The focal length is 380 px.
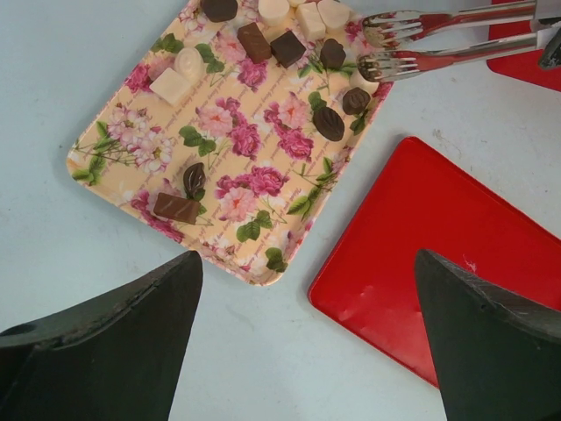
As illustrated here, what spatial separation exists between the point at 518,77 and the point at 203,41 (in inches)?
13.90

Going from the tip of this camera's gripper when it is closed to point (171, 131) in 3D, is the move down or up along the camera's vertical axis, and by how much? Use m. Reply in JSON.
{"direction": "up", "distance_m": 0.092}

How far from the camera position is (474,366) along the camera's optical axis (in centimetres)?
9.1

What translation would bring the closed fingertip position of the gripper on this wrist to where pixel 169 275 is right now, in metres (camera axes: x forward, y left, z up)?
(-0.031, 0.044, -0.002)

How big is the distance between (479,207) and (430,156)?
0.245 ft

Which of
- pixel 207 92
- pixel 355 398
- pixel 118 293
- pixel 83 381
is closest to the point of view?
pixel 83 381

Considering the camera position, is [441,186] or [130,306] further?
[441,186]

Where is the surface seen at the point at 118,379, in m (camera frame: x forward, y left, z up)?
(0.088, 0.036, -0.038)

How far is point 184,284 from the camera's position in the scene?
5.14 inches

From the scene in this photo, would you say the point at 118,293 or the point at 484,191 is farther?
the point at 484,191

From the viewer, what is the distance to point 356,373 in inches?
13.39

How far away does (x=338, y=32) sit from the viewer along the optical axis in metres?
0.40

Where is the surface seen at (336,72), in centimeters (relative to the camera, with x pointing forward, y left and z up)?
(39.0, -5.9, 14.4)

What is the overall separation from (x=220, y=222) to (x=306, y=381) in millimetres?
163

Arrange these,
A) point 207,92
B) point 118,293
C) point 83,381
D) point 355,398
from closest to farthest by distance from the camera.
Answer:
point 83,381
point 118,293
point 355,398
point 207,92

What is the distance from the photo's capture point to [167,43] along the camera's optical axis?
37.2 cm

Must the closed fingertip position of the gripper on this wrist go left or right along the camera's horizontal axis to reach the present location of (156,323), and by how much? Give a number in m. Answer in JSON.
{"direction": "left", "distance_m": 0.045}

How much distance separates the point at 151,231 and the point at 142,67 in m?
0.15

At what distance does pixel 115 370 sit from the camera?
86mm

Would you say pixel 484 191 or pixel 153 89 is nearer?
pixel 153 89

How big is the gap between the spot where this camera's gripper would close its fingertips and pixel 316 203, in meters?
0.21

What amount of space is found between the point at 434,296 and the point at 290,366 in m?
0.25

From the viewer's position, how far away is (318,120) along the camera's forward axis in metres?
0.37

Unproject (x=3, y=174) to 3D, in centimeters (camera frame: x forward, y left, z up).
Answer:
(34.3, 23.8, 3.1)

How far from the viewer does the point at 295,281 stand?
1.149 feet

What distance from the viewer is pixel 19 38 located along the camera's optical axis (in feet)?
1.20

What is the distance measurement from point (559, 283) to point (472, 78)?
0.24 meters
